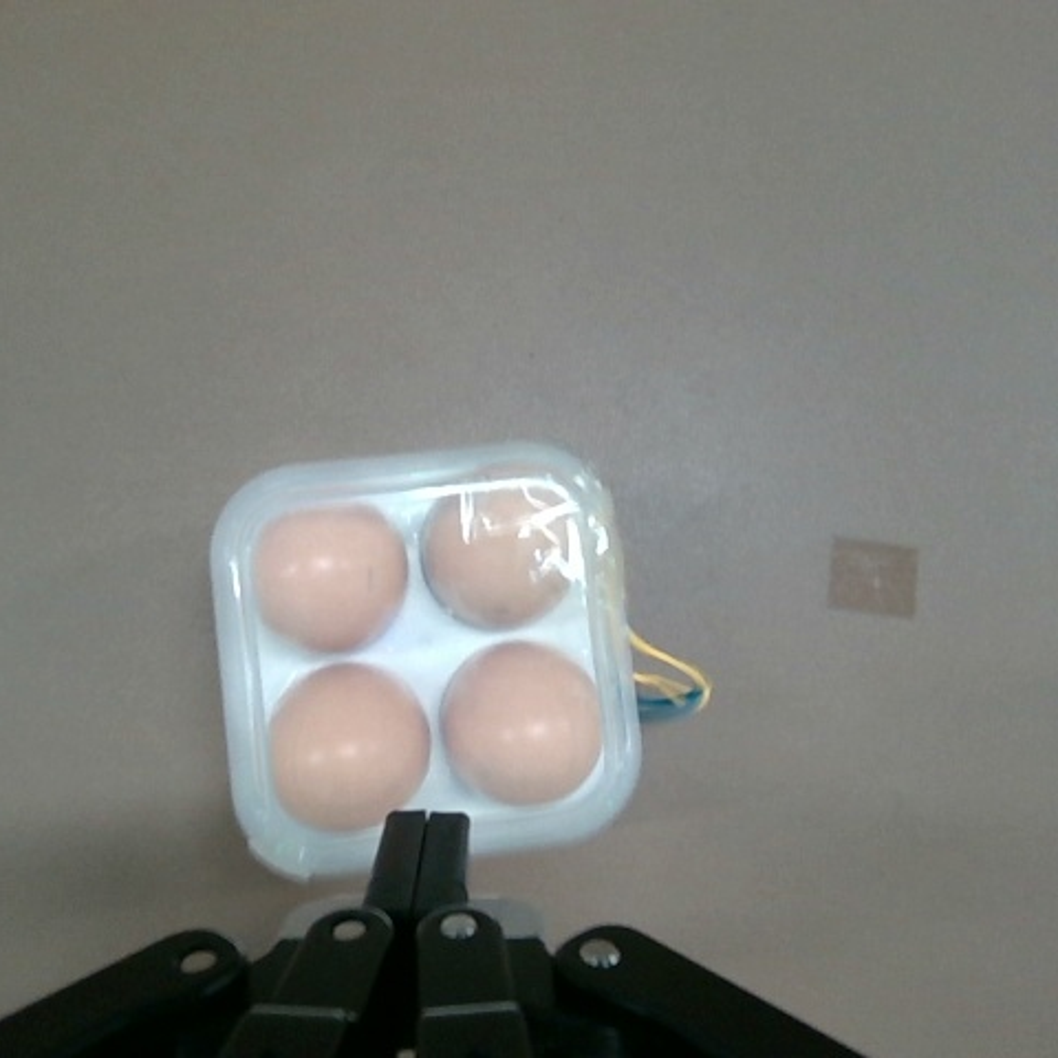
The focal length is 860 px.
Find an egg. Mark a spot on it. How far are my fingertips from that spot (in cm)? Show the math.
Where the fingertips would meet: at (427, 861), depth ~ 16.4 cm
Egg: at (521, 717), depth ~ 20.8 cm
Forward = object depth - fingertip depth = 20.8 - 16.4 = 4.4 cm
Right of the fingertips ~ 2.0 cm
Down from the fingertips ~ -1.9 cm
Distance = sqrt(forward**2 + right**2 + down**2) = sqrt(4.4**2 + 2.0**2 + (-1.9)**2) = 5.2 cm
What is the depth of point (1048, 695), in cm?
27.5
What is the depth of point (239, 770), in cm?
21.7
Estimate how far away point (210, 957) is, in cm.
11.0
